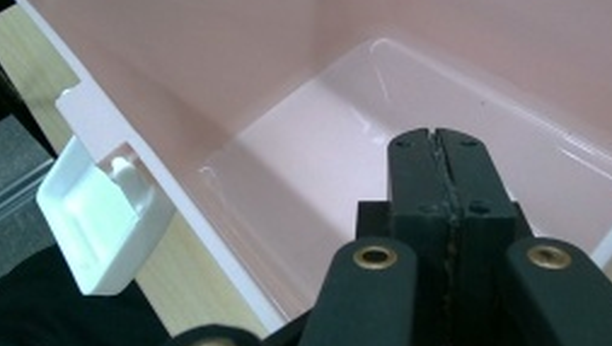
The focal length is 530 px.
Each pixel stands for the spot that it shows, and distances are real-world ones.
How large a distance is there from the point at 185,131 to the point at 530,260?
0.230 m

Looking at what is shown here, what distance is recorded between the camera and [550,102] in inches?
9.20

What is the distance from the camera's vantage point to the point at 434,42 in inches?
10.99

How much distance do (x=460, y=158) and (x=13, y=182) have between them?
146.1 cm

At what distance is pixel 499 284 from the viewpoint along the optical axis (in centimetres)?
7.1

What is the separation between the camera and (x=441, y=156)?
97 millimetres

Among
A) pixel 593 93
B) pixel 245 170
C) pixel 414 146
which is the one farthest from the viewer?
pixel 245 170

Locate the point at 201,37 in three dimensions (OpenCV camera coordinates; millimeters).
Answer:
(-48, -65, 256)

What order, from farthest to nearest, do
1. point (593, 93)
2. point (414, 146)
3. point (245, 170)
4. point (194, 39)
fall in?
point (245, 170)
point (194, 39)
point (593, 93)
point (414, 146)

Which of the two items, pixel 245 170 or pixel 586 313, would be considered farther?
pixel 245 170

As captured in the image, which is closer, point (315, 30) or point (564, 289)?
point (564, 289)

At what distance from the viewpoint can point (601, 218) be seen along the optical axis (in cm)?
20.4

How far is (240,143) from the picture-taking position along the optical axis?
0.295 metres

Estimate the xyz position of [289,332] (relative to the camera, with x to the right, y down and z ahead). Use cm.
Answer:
(-0.2, 2.0, 6.9)

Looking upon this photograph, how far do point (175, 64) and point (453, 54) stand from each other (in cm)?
14.1

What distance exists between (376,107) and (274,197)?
0.074 m

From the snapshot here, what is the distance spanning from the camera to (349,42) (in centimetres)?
31.2

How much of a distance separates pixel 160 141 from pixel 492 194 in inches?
8.20

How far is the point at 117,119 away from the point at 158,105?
0.130 m

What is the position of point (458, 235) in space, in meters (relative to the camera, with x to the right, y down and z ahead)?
(0.023, 0.009, 0.076)

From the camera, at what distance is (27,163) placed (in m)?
1.391

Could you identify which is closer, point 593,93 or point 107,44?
point 593,93

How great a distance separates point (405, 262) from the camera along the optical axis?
6.8cm
